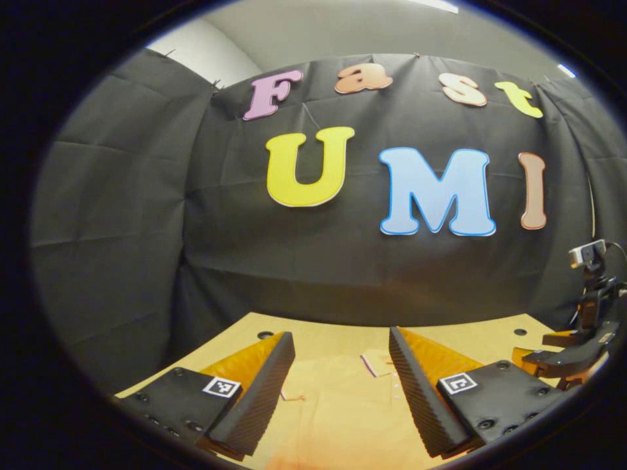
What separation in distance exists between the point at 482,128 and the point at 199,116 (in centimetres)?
160.6

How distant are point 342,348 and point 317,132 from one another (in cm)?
90.9

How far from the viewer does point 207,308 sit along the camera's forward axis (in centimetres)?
88.2

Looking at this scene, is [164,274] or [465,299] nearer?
[465,299]

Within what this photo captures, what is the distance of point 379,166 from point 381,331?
654mm

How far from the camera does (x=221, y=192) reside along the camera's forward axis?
0.899 meters

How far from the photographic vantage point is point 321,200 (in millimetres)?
735

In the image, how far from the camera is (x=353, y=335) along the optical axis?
60.4 cm

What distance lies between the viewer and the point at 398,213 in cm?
63.6

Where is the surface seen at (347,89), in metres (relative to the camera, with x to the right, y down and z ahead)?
(0.133, -0.804, 0.774)

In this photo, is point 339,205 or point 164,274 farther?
point 164,274

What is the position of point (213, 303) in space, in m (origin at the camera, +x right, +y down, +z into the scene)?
(-0.487, 0.361, 0.866)

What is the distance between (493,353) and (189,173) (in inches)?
63.07

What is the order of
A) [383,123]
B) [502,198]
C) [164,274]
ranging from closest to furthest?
[502,198] < [383,123] < [164,274]

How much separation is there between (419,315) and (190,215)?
115.4 centimetres

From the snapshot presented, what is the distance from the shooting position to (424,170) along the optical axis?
0.609m

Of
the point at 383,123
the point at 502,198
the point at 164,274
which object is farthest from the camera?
the point at 164,274

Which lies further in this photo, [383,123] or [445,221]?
[383,123]

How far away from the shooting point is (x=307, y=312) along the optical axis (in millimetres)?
721

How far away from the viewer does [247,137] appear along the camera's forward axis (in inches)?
35.95

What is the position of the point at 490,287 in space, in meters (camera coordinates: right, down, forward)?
(0.628, 0.215, 0.530)

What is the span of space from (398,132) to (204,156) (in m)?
0.990

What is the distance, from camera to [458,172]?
0.565 metres
